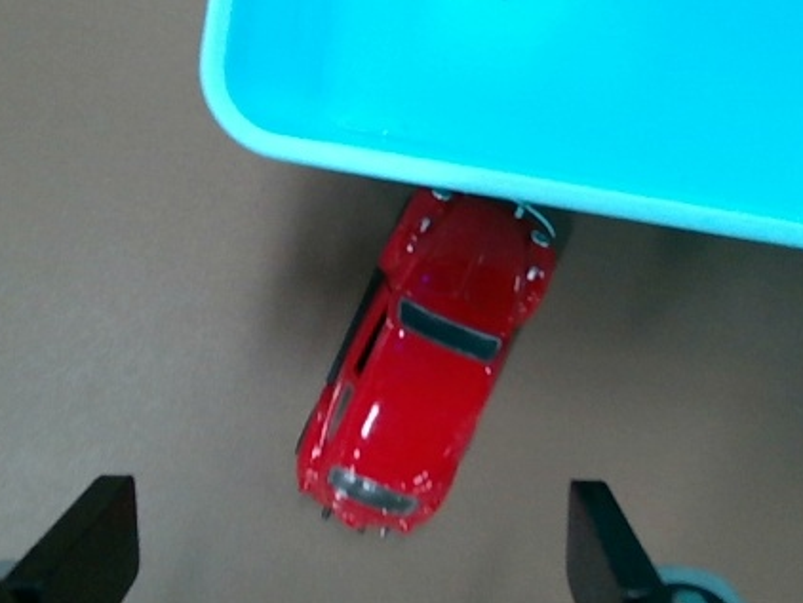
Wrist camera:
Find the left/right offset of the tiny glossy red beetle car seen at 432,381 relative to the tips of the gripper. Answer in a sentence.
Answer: Seen from the wrist camera, the tiny glossy red beetle car seen at 432,381 is offset from the fingertips by 1.8 cm to the right.
